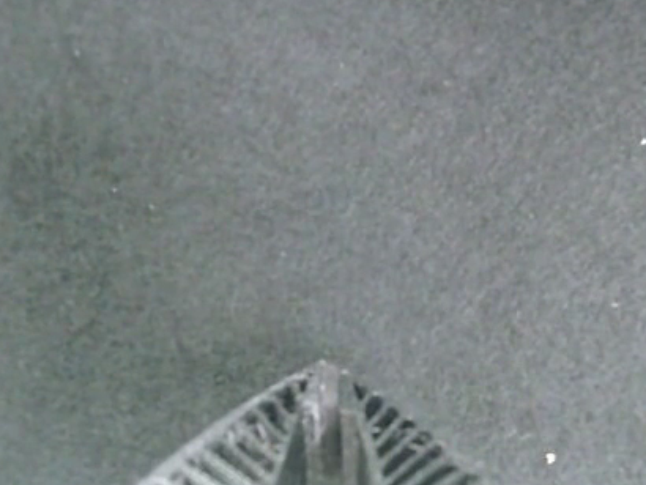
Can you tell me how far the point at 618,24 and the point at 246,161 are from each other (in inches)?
3.23

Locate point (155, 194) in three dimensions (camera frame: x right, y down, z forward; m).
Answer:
(-0.037, -0.011, 0.161)

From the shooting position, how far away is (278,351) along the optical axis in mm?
148

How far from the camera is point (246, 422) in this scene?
10.9 cm

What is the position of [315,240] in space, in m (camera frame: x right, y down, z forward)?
(-0.001, 0.000, 0.151)

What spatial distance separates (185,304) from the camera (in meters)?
0.154

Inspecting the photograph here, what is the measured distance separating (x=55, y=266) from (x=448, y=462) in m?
0.103

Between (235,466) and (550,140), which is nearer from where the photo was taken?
(235,466)

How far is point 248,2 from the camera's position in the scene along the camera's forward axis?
165 mm

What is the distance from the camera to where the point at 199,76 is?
6.46 inches

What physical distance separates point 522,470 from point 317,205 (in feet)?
0.220

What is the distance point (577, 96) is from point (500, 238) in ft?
0.108

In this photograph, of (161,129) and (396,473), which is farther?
(161,129)

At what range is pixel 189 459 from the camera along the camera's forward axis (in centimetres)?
10.0

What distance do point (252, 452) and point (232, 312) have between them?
53 millimetres

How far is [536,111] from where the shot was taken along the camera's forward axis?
0.478 ft

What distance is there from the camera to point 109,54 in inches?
6.70

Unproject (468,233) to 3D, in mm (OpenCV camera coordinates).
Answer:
(30, -2, 144)

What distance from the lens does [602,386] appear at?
13.3 centimetres

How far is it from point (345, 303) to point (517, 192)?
41 mm
